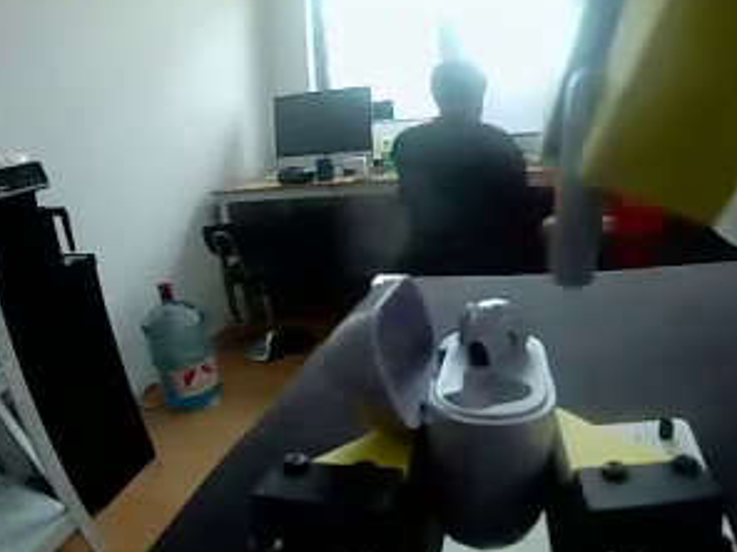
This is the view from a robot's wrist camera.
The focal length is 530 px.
**Question:** depth from camera for the surface at 272,322
A rough figure will do. Tell me briefly.
**Answer:** The camera is separated from the surface at 272,322 by 98 in.

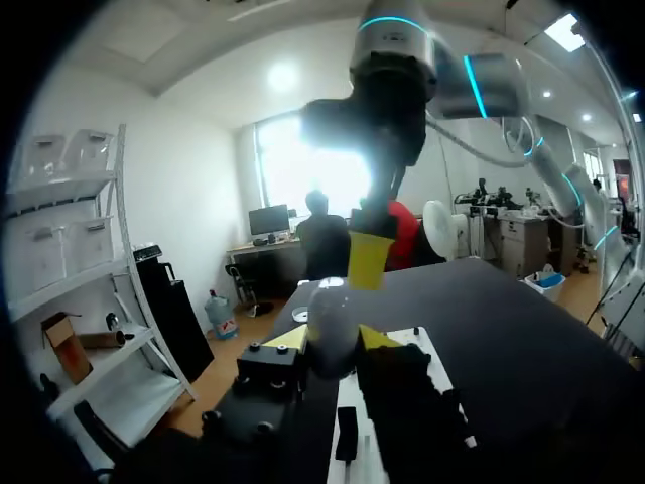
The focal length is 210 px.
**Question:** depth from camera for the case at 332,321
A rough figure will do. Tell me briefly.
**Answer:** The camera is separated from the case at 332,321 by 4 in.

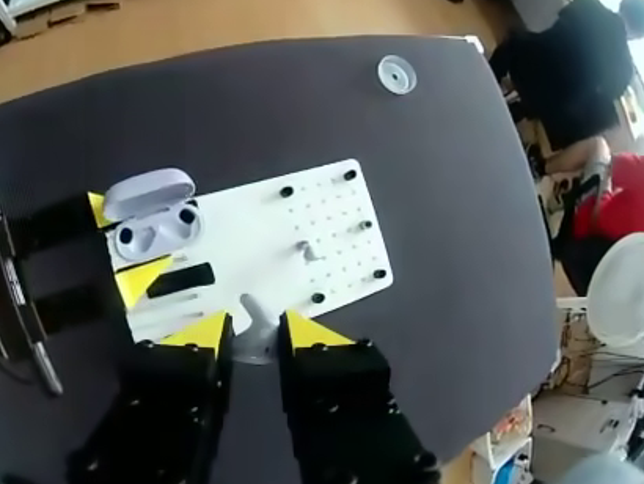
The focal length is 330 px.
**Question:** depth from camera for the surface at 391,245
A rough figure will do. Tell me briefly.
**Answer:** The camera is separated from the surface at 391,245 by 16 in.

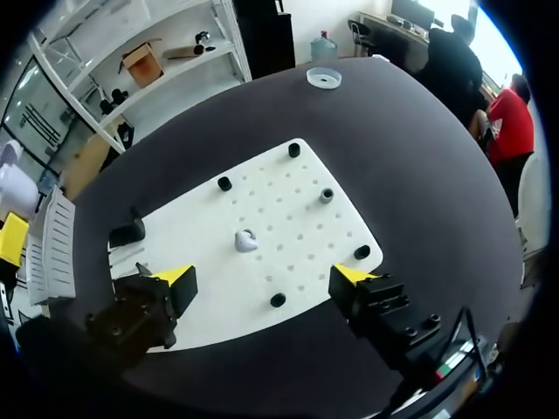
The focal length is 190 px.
**Question:** depth from camera for the white board at 301,196
A rough figure will do. Tell me briefly.
**Answer:** The camera is separated from the white board at 301,196 by 7 in.

